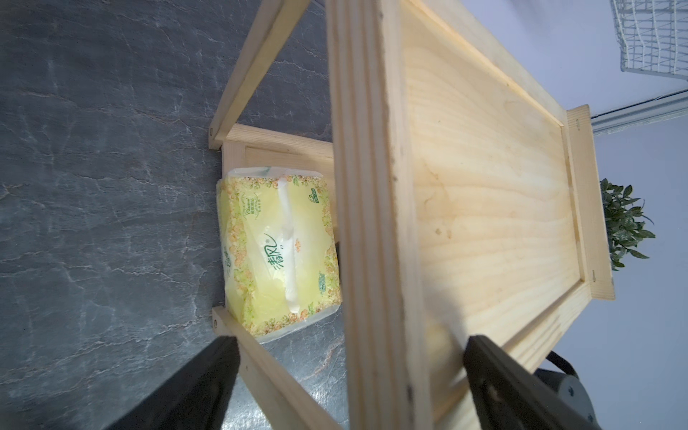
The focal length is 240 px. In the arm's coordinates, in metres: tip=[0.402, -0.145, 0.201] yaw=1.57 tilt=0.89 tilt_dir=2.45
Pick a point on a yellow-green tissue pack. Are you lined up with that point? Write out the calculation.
Yellow-green tissue pack: pixel (283, 291)
Going straight down, the gripper lands at: (251, 303)
Offset right in the picture ≈ 0.026 m
Offset up in the picture ≈ 0.006 m
Picture right, in the arm's axes = (cos(yaw), sin(yaw)) = (cos(1.57), sin(1.57)) = (0.001, 1.000)
Picture up, in the arm's axes = (-sin(yaw), cos(yaw)) = (-1.000, 0.001)
Move = offset right × picture right + offset up × picture up = 0.026 × (0.001, 1.000) + 0.006 × (-1.000, 0.001) = (-0.006, 0.026) m
Target = tip + move = (0.402, -0.145) + (-0.006, 0.026) = (0.396, -0.119) m
Distance to move = √((-0.006)² + 0.026²) = 0.027 m
Lined up (within 0.02 m)? 0.027 ≥ 0.02, so no
